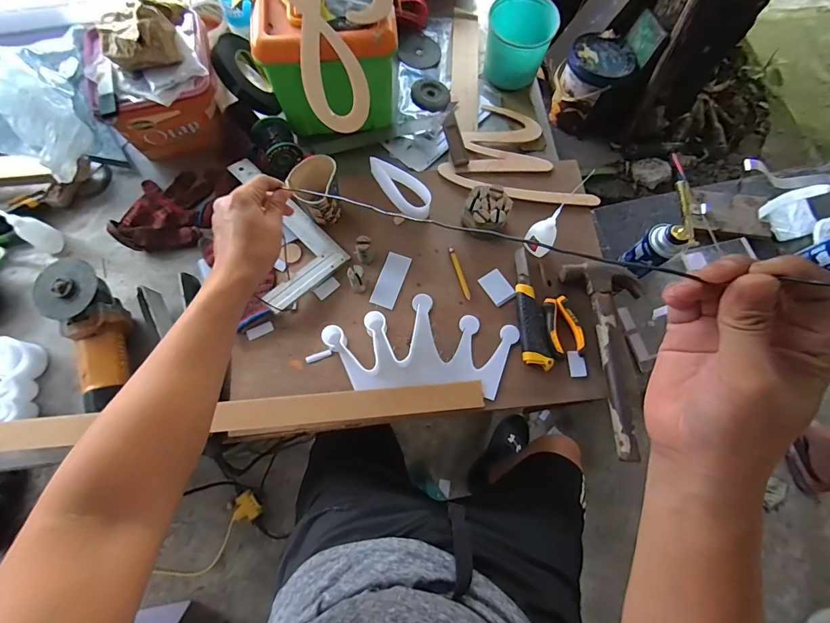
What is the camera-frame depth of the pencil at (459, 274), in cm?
63.3
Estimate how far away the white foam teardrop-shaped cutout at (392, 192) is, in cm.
66.7
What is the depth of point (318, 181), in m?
0.584
